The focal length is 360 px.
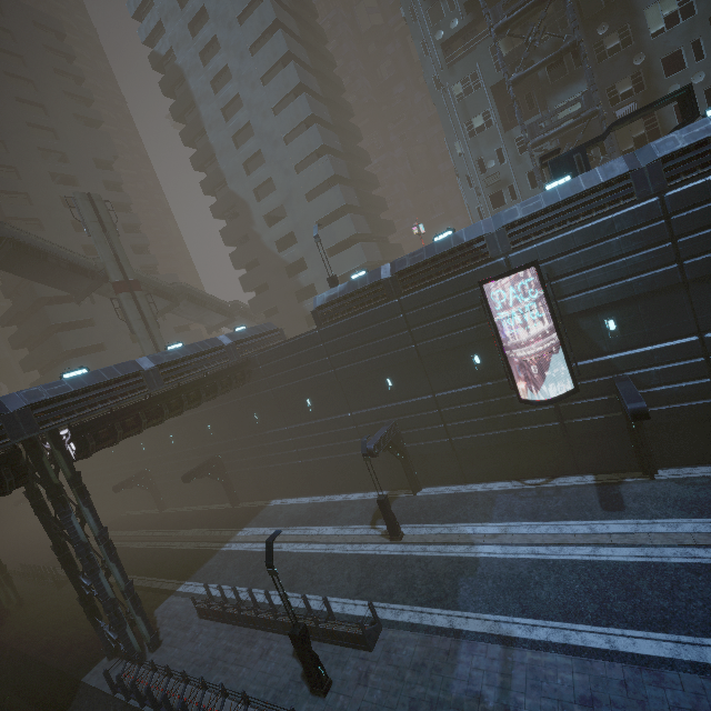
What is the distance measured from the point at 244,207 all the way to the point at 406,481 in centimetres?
3447

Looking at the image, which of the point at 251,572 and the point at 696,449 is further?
the point at 251,572

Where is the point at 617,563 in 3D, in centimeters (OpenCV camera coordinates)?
(956, 761, 1299)

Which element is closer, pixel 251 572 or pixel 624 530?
pixel 624 530

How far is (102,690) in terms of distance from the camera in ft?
53.8

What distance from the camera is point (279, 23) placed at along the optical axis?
34.2 meters

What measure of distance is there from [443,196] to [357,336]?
4937cm

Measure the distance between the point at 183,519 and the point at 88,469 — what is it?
840 inches

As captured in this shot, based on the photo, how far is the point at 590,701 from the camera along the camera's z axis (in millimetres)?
9492

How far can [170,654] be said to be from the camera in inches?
669

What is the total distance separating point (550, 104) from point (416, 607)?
104ft

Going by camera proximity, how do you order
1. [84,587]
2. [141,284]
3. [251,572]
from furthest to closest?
[141,284]
[251,572]
[84,587]

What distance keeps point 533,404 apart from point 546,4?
1056 inches

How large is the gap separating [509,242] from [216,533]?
1136 inches

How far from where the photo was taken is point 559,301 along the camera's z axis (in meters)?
16.7

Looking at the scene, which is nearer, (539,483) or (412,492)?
(539,483)

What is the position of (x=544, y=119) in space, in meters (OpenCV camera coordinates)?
(13.05, -16.26, 24.48)

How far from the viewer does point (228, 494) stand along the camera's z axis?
31.5m

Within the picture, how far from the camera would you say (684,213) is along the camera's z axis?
1402 centimetres

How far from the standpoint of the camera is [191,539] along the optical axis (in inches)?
1123

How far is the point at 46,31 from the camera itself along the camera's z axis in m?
47.1

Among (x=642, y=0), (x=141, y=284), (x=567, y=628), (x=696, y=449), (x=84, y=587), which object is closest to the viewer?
(x=567, y=628)

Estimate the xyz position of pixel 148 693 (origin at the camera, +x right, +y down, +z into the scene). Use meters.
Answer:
(-8.08, 13.19, 13.86)
